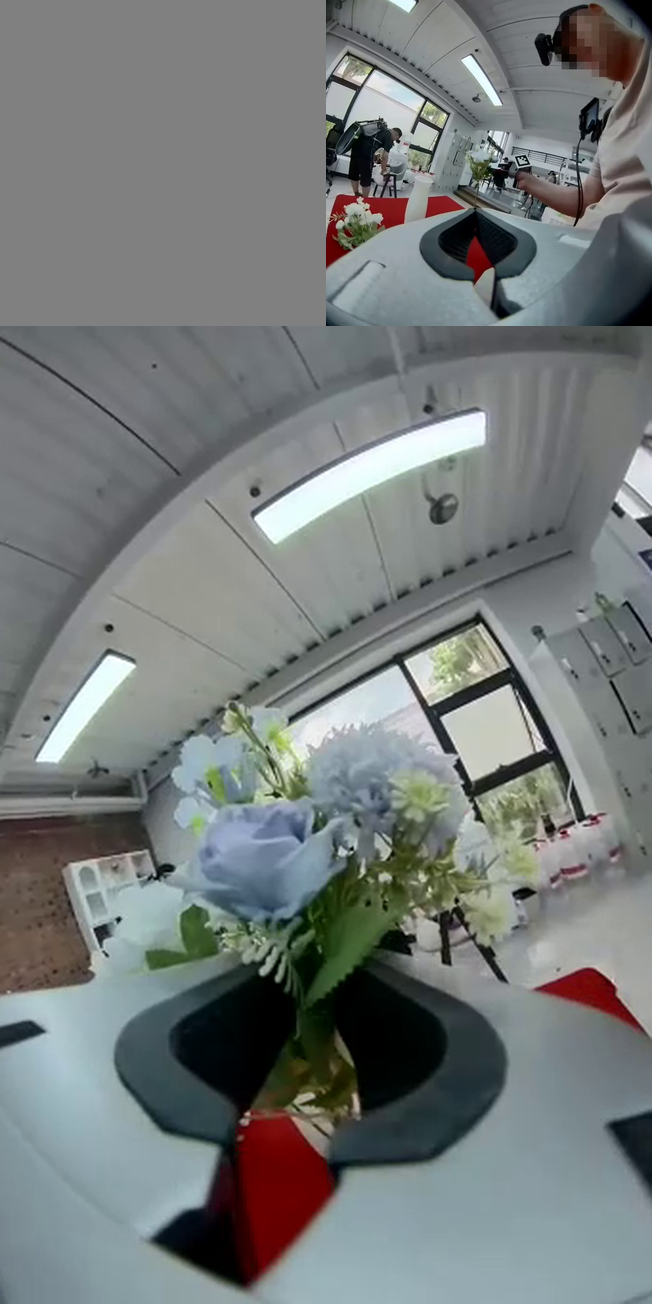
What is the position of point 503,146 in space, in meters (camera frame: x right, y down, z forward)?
(0.848, -0.947, 5.380)

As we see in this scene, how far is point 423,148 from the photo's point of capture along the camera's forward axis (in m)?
2.58

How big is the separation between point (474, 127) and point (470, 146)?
1004 millimetres

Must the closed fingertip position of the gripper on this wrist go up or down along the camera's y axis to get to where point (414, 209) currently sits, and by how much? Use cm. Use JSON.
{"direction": "down", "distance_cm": 14.4}

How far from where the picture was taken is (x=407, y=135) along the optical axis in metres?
1.59

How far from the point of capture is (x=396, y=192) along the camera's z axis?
3.579 ft

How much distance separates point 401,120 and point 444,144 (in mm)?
1421

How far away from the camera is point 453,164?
2.85m

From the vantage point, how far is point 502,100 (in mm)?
2265

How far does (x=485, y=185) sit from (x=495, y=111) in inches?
136.86

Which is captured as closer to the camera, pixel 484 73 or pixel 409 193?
pixel 484 73

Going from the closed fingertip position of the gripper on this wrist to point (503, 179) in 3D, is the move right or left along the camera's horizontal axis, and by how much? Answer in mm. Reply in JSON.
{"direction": "right", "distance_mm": 71}

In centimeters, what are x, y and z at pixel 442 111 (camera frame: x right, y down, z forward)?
(-151.4, -176.3, 276.2)

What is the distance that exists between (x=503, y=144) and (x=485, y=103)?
300.4cm

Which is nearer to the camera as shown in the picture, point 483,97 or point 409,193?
point 409,193

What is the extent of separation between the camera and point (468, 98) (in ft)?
8.07

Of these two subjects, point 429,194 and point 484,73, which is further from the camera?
point 429,194

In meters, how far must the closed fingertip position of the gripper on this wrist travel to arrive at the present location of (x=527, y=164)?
0.33

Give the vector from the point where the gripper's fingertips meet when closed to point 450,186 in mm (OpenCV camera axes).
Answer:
(-1255, 728, 2860)

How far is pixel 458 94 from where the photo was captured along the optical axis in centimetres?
233.3

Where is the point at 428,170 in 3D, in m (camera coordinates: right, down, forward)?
(-1.987, 0.250, 2.783)

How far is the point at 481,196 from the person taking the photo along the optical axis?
312.4cm

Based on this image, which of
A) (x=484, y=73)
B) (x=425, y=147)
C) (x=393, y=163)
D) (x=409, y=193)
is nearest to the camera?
(x=484, y=73)

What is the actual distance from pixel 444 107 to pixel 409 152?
71.27 inches

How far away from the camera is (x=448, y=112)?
9.664 ft

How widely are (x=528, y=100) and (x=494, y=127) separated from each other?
5.517ft

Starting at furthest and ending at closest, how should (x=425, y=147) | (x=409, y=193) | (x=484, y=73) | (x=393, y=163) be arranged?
(x=425, y=147) → (x=409, y=193) → (x=393, y=163) → (x=484, y=73)
